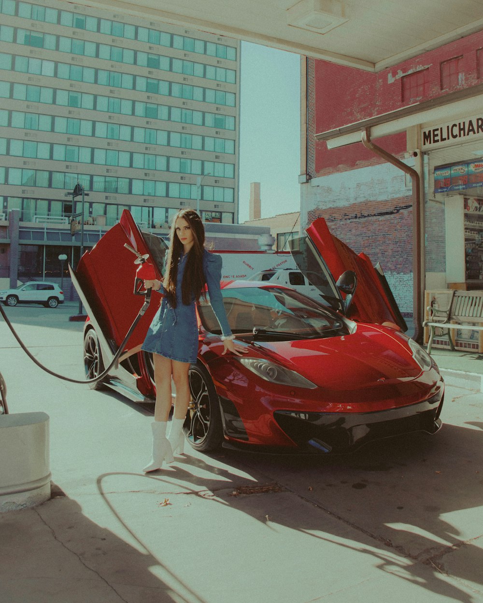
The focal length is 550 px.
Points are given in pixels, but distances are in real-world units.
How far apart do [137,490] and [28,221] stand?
1836 inches

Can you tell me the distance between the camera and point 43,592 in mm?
2277

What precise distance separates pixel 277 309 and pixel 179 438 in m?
1.50

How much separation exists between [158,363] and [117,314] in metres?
1.54

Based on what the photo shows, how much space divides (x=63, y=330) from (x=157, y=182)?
4013 centimetres

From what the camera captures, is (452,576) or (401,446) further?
(401,446)

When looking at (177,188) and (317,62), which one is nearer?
(317,62)

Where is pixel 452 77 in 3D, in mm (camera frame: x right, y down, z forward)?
(6798, -7210, 17594)

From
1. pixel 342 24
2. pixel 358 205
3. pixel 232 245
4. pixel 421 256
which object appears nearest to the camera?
pixel 342 24

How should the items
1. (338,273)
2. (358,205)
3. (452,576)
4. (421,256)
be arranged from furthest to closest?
(358,205) → (421,256) → (338,273) → (452,576)

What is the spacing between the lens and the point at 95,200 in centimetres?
5038

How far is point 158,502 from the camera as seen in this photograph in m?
3.28

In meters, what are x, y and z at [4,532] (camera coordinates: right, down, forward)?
(-1.23, 1.19, 2.82)

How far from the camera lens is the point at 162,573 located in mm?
2461

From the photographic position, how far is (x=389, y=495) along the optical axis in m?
3.37

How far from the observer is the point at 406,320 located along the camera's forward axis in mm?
18469

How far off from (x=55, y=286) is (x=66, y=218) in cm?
1749

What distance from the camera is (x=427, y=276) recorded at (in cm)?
1034

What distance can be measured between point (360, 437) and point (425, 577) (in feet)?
3.74

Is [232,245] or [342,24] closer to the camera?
[342,24]

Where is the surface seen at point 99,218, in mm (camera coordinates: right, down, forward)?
(-12315, -7150, 47344)

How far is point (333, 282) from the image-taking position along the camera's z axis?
526 centimetres

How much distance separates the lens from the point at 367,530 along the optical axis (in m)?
2.90
